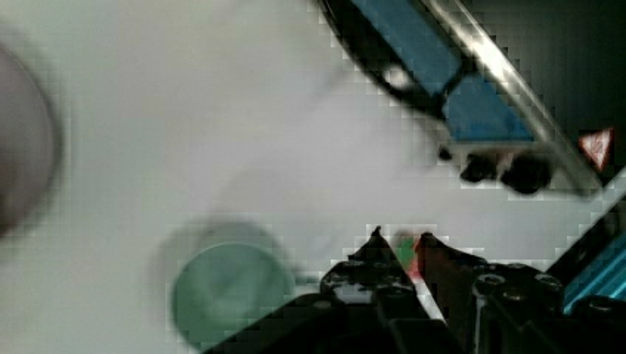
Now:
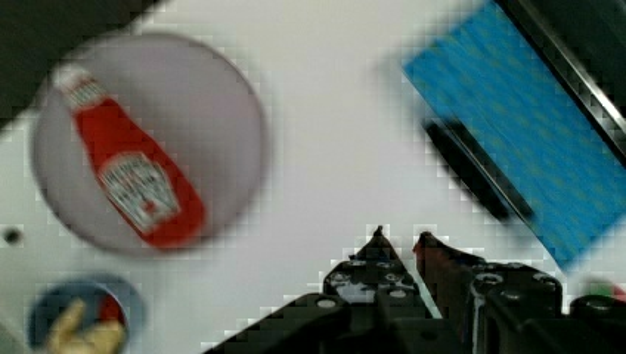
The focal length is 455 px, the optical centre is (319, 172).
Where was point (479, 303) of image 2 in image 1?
on the gripper
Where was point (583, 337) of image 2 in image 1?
on the gripper
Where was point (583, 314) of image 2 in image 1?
on the gripper
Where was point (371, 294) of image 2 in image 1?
on the gripper
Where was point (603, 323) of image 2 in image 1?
on the gripper
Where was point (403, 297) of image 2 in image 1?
on the gripper
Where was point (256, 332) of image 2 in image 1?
on the gripper
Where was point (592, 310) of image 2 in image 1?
on the gripper
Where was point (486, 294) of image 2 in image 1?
on the gripper
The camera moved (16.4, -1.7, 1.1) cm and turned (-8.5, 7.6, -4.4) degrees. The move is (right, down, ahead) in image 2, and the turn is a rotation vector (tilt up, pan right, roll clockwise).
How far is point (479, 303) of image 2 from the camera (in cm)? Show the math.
Match in image 1: it moves with the camera, so can't triangulate
Depth by eye ~ 12.1 cm
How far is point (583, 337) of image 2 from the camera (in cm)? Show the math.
Match in image 1: it moves with the camera, so can't triangulate
Depth by eye ~ 8.5 cm
